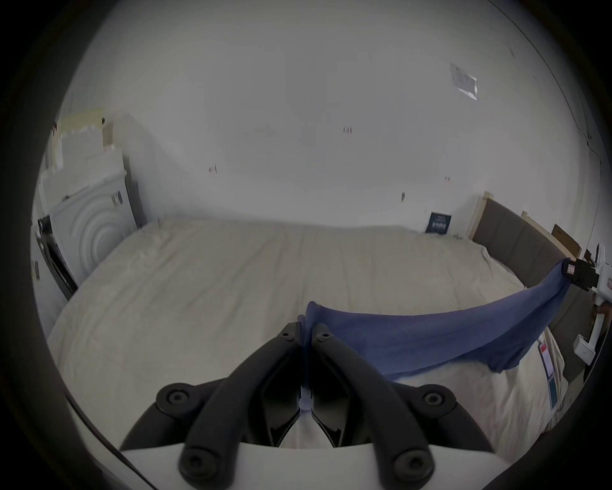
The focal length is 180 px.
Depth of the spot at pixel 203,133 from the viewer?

~68 centimeters

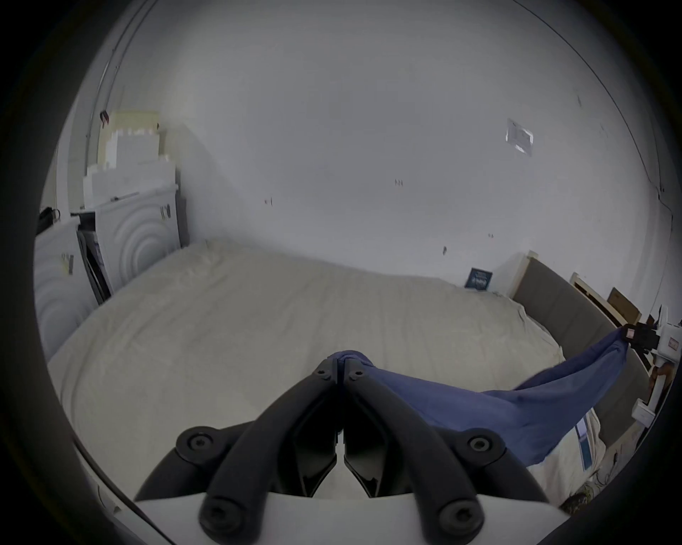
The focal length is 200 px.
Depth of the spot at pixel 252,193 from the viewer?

~96 centimeters

